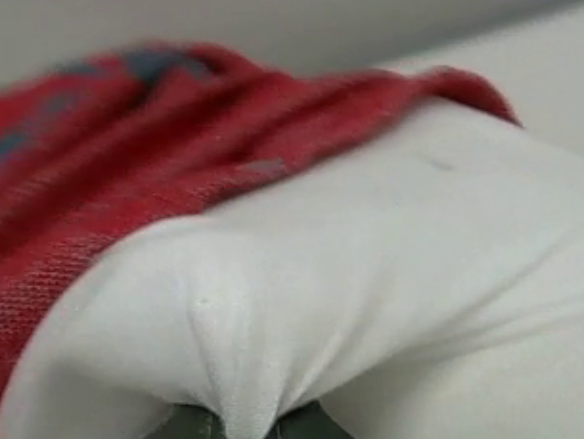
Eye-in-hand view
**Question:** camera to point (493,369) distance pls
Give it in inches. Format: JSON
**Answer:** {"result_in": 5.8}

**Question:** How long would a straight line from point (577,50) to point (493,369) be, in inches? Format: JSON
**Answer:** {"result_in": 15.9}

**Question:** Need depth of point (381,20) from the camera. Give it in inches. Format: JSON
**Answer:** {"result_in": 24.5}

**Question:** What's the 3D distance point (397,35) to point (67,6), in inches? Format: JSON
**Answer:** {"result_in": 11.1}

